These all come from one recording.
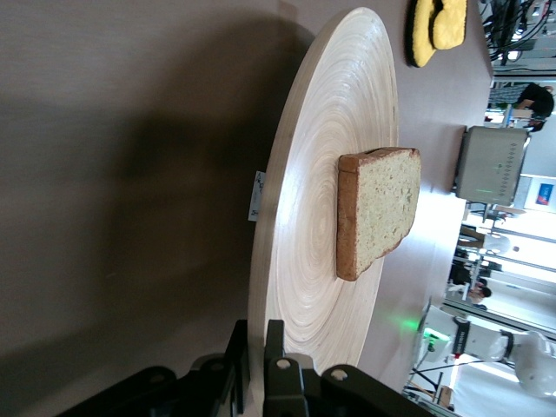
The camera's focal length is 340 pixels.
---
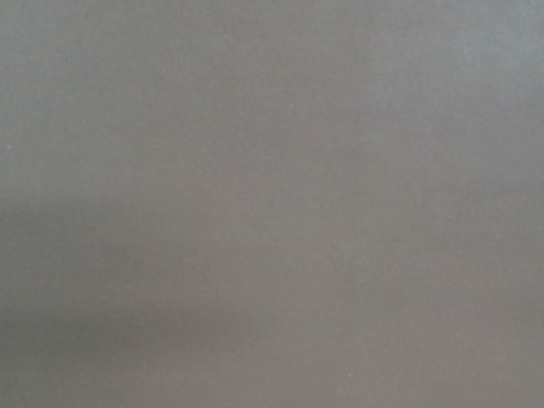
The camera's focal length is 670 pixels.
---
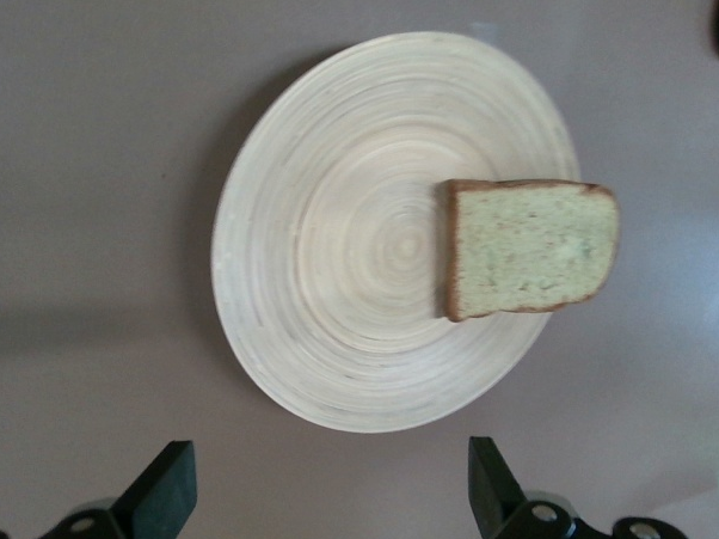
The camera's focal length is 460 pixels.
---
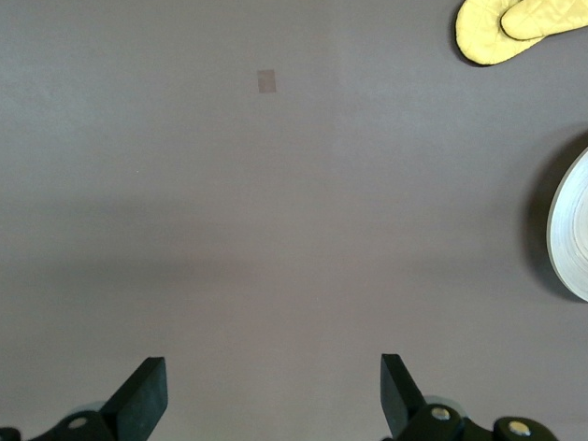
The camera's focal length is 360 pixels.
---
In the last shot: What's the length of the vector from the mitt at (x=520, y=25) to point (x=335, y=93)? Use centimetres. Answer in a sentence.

The straight-line distance between the mitt at (x=520, y=25) and point (x=335, y=93) is 25.9 cm.

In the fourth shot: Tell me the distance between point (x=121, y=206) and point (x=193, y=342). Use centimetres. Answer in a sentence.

The vector from point (x=121, y=206) to point (x=193, y=342) has a length of 23.7 cm.

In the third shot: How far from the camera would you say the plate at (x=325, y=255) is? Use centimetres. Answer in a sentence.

The camera is separated from the plate at (x=325, y=255) by 34.6 cm.

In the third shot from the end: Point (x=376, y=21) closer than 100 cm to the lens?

yes

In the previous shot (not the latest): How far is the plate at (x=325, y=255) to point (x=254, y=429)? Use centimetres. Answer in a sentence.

The Euclidean distance from the plate at (x=325, y=255) to point (x=254, y=429) measures 16.0 cm.

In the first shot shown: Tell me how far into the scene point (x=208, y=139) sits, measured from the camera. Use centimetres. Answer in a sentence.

Point (x=208, y=139) lies at roughly 18.3 cm from the camera.

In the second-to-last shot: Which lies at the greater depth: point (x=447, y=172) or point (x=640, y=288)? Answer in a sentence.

Of the pair point (x=447, y=172) and point (x=640, y=288), the one farther out is point (x=640, y=288).

